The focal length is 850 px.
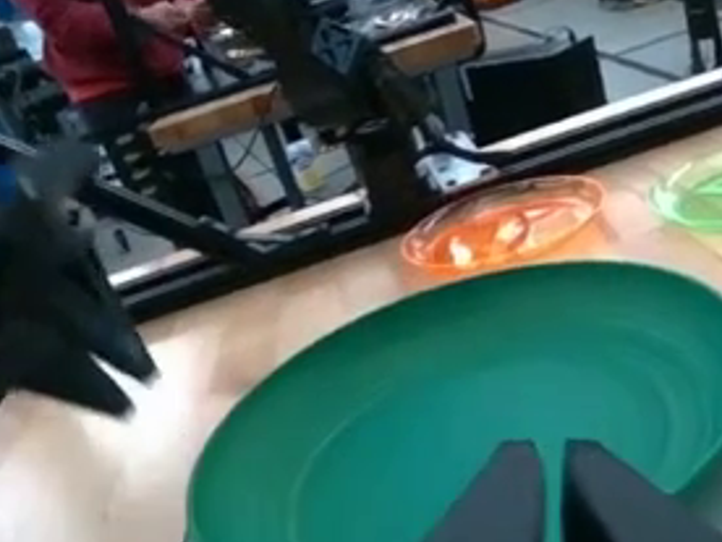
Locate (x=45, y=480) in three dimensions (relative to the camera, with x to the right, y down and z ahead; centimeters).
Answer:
(-19.0, 12.9, 53.5)

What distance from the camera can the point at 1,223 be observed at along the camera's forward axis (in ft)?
1.366

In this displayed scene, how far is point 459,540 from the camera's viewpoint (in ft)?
0.235

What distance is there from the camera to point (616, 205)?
2.044 feet

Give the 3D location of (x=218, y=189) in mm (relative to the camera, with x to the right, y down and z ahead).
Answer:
(-358, -204, 2287)

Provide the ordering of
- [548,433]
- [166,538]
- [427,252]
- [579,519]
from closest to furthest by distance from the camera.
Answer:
[579,519]
[548,433]
[166,538]
[427,252]

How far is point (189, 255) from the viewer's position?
809 millimetres

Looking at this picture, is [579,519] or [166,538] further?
[166,538]

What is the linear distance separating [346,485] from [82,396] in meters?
0.150

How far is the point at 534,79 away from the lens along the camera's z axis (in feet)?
8.294

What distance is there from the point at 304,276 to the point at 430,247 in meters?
0.121

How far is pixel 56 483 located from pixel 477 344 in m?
0.270

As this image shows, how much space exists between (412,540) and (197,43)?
6.684 ft

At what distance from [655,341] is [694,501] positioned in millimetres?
121

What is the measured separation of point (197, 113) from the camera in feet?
6.725

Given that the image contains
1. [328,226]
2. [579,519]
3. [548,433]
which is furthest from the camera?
[328,226]

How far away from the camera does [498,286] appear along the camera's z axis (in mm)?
470

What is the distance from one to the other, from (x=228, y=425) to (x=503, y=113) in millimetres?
2199

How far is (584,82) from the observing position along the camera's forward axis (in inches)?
102.23

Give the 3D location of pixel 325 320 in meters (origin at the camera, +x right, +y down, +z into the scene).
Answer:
(-0.023, 0.037, 0.614)

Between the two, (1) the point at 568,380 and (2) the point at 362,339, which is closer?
(1) the point at 568,380

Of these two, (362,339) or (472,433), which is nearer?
(472,433)

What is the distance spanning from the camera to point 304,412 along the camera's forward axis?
17.32 inches
